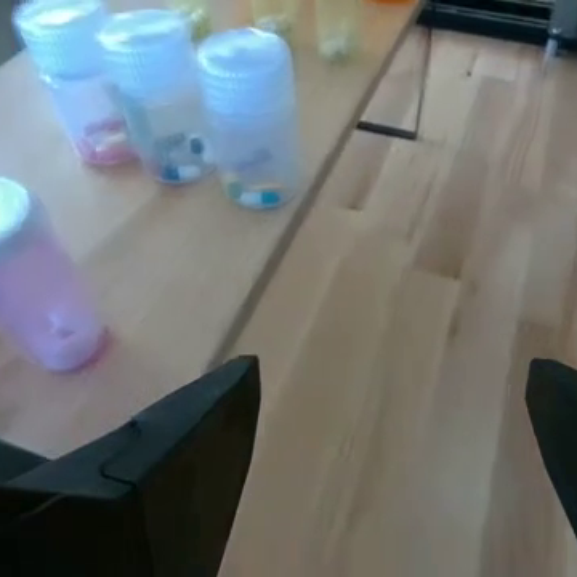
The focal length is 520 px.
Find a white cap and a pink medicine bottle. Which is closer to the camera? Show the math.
White cap: pixel (146, 34), depth: about 18.4 cm
Pink medicine bottle: pixel (68, 29), depth: about 20.4 cm
Comparison: 18.4 < 20.4
Answer: white cap
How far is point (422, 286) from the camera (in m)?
0.376
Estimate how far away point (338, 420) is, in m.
0.315
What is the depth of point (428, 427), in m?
0.312
